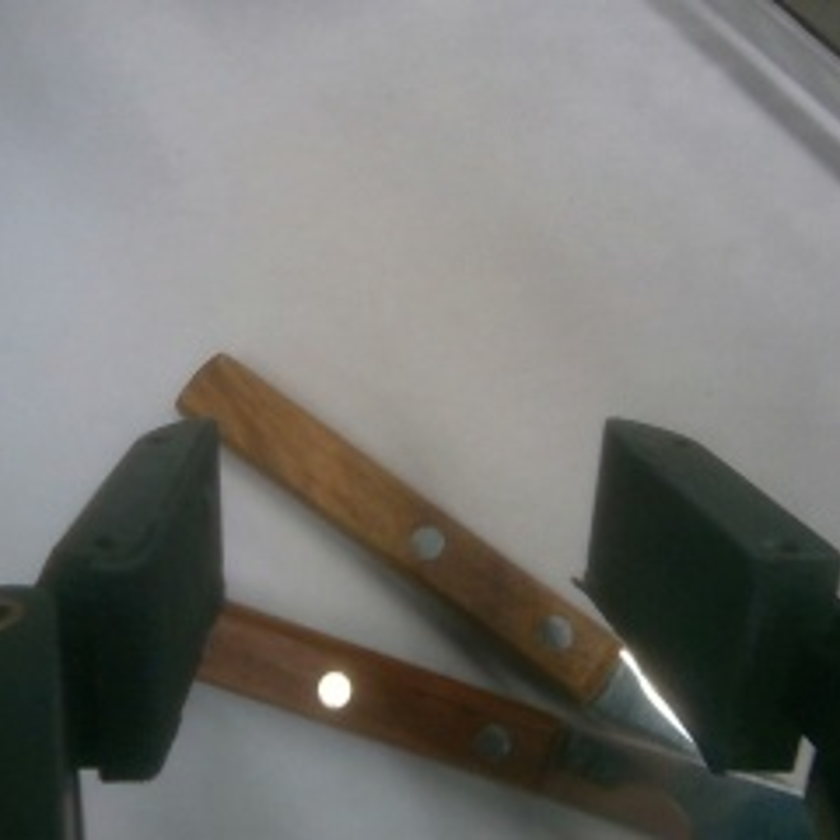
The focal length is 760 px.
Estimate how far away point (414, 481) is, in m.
0.158
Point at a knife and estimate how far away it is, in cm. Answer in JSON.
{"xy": [295, 449], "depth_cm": 15.1}
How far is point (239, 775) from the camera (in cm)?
13.9
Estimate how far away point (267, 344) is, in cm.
17.4
